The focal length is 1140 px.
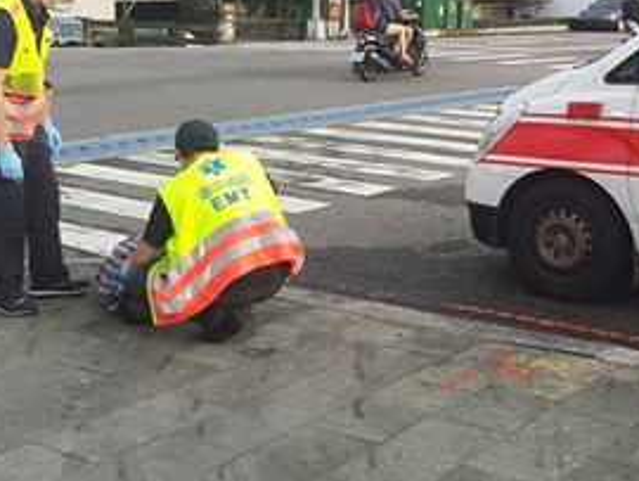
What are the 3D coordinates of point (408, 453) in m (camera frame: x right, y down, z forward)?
(0.35, 0.83, 4.43)

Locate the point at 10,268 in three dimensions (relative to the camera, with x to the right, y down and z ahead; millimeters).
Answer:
(-1645, 150, 6308)

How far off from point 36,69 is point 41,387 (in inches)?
70.8

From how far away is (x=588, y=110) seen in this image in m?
6.02

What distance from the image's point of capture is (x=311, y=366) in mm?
5459

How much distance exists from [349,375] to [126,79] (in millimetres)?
15403

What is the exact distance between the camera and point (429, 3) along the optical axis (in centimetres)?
3952

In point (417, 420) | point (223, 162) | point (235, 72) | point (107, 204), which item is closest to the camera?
point (417, 420)

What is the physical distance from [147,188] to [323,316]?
13.8 feet

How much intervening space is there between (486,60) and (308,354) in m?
21.3

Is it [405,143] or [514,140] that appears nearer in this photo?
[514,140]

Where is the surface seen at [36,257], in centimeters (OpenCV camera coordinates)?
(-156, 9, 653)

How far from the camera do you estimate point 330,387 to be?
5.18 m

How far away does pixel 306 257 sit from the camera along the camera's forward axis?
781 cm

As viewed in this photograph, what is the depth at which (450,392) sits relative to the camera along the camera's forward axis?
5073 millimetres

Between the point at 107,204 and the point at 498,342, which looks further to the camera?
the point at 107,204

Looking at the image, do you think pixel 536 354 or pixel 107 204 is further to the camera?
pixel 107 204

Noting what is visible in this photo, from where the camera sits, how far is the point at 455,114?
15.6m

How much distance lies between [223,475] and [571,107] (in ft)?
9.67

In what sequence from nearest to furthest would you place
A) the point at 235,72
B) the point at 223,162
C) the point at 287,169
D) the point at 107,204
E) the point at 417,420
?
the point at 417,420, the point at 223,162, the point at 107,204, the point at 287,169, the point at 235,72

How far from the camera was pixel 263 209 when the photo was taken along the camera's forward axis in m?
5.65

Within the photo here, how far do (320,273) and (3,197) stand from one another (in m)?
2.10

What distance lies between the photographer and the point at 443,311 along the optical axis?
6.40 meters
